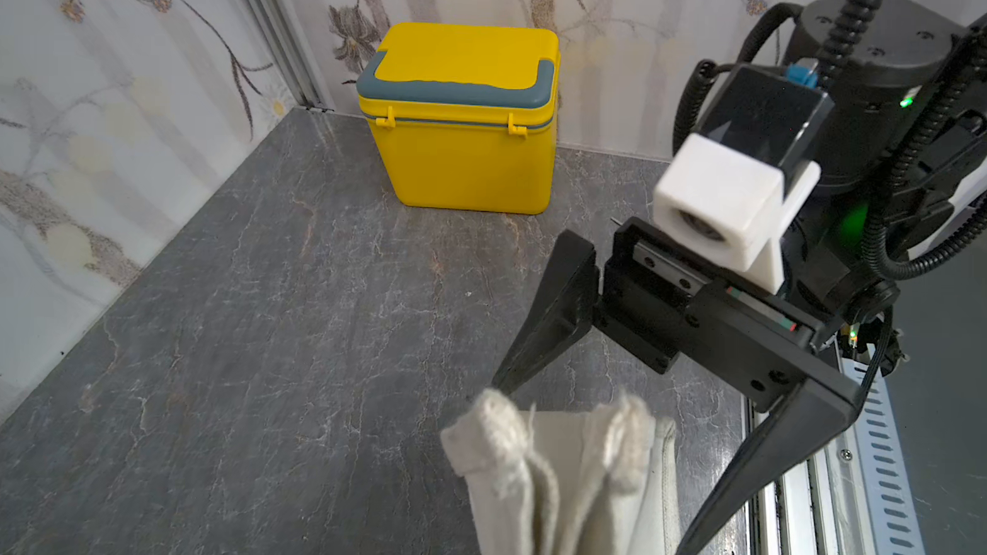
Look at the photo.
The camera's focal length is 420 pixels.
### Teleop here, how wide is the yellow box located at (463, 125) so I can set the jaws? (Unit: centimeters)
20.0 centimeters.

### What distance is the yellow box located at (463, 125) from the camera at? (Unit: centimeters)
43.7 centimeters.

